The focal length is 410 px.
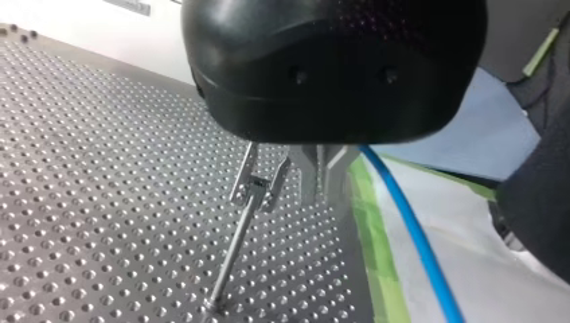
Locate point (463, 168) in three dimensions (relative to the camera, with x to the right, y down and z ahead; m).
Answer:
(0.354, -0.011, 0.836)

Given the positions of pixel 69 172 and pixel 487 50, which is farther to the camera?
pixel 487 50

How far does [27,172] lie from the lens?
390 millimetres

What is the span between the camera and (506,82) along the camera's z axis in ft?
3.777

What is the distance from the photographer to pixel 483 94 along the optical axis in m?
1.062

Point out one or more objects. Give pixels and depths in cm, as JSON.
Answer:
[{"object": "post", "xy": [233, 253], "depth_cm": 30.9}, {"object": "clip", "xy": [261, 182], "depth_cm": 28.3}]

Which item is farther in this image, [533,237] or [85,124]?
[533,237]

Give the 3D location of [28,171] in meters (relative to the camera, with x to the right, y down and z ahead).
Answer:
(-0.249, -0.003, 0.392)

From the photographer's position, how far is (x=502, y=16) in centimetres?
114.3

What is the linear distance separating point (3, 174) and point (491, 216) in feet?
2.457

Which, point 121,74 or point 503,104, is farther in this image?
point 503,104

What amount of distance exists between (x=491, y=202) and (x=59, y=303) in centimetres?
74.5

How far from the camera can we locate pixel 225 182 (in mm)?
497

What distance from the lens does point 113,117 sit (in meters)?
0.529

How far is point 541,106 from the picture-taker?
1017 millimetres

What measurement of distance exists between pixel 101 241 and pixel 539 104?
106.0 cm

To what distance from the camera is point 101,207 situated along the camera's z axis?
0.389 m

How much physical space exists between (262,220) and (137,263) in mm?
151
